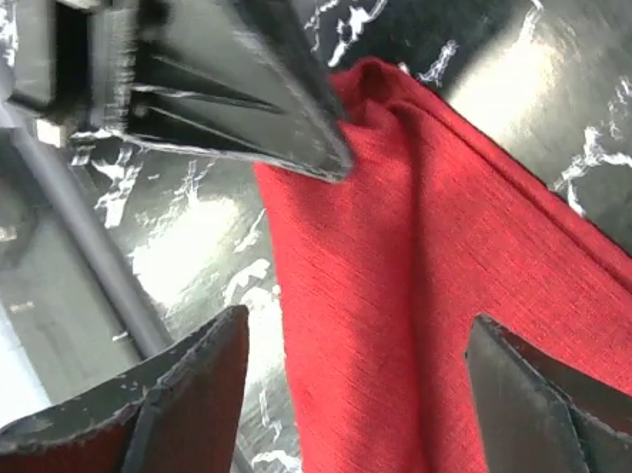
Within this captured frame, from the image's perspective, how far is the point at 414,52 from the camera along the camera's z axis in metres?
0.216

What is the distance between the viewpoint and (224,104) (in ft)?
0.584

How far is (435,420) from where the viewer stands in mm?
226

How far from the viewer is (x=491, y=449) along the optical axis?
11.7 cm

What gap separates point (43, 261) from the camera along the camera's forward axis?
0.388 m

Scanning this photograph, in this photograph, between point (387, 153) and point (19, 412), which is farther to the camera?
point (19, 412)

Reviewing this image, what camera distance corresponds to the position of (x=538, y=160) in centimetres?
19.2

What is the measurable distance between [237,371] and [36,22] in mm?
100

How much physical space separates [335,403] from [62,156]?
25.8 cm

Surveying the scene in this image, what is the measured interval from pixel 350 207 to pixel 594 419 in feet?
0.464

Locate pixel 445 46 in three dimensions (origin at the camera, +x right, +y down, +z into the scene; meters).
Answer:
(0.049, -0.072, 0.208)

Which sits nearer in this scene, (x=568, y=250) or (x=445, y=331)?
(x=568, y=250)

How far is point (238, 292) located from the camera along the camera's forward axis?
11.32 inches

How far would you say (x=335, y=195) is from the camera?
0.688 feet

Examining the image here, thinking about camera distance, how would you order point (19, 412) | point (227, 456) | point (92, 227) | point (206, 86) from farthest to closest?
point (19, 412)
point (92, 227)
point (206, 86)
point (227, 456)

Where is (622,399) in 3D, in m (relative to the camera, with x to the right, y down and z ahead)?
(0.048, 0.026, 0.084)

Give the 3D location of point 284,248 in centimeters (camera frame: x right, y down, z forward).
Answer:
(-1.2, 0.5, 21.6)

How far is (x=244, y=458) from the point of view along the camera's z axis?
0.300m

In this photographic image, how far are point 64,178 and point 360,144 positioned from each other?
0.786ft

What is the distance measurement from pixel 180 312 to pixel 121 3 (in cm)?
20.2

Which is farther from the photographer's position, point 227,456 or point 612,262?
point 612,262

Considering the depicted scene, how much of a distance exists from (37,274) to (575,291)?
34.8cm

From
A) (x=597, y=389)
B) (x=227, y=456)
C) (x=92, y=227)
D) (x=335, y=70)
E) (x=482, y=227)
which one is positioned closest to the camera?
(x=597, y=389)
